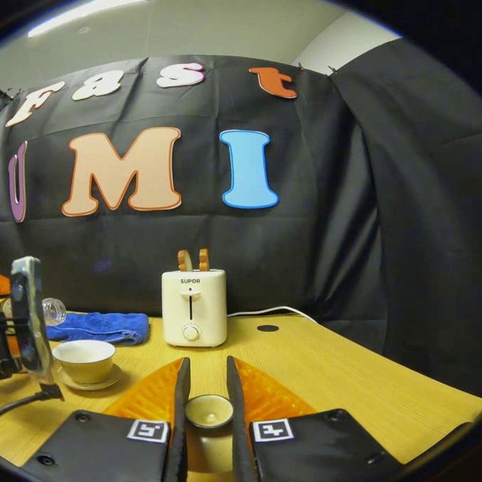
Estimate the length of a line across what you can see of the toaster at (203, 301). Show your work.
Real size ≈ 13.0 cm
Edges: (161, 303), (226, 300)
Size in the image = √((226 - 161)² + (303 - 300)²) = 65 px
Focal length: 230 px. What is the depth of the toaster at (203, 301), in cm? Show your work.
Distance from the camera = focal length × real size / size in the image = 230 × 13.0 / 65 = 46.0 cm
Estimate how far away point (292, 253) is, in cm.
64.8
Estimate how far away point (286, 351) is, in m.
0.39
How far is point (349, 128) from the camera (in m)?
0.60
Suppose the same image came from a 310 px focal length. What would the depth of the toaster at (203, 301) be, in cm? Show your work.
Distance from the camera = focal length × real size / size in the image = 310 × 13.0 / 65 = 62.0 cm
